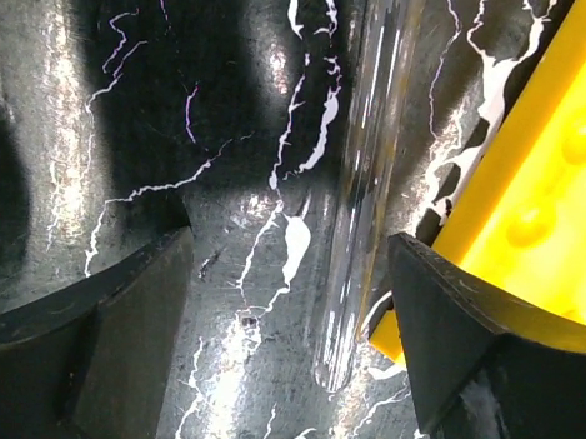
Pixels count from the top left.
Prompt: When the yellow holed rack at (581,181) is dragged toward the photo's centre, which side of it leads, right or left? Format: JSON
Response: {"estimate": "left"}

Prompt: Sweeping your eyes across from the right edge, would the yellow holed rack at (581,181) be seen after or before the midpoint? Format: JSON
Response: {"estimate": "before"}

